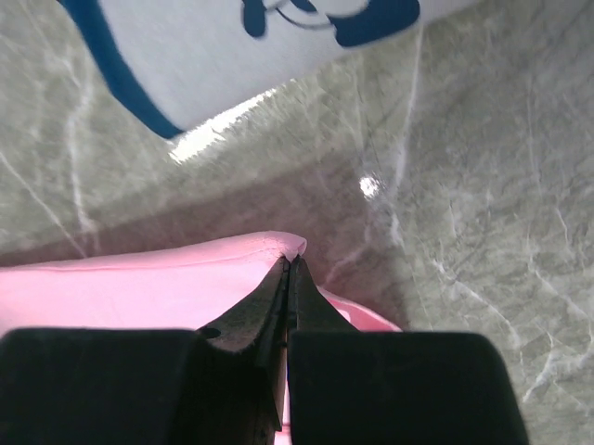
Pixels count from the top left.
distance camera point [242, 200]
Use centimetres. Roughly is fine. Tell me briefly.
In camera coordinates, point [242, 200] has a depth of 22 centimetres.
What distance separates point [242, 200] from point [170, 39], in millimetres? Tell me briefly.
The estimated distance from point [170, 39] to point [242, 200] is 98 millimetres.
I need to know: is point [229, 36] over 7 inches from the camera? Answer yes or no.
No.
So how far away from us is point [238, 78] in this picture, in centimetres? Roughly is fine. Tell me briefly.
From where the picture was taken, point [238, 78] is about 15 centimetres away.
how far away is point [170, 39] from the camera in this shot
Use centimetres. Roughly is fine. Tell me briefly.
Along the camera's viewing axis, point [170, 39] is 14 centimetres out.
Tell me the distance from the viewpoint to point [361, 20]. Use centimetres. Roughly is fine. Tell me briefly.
In this image, the depth of point [361, 20] is roughly 13 centimetres.
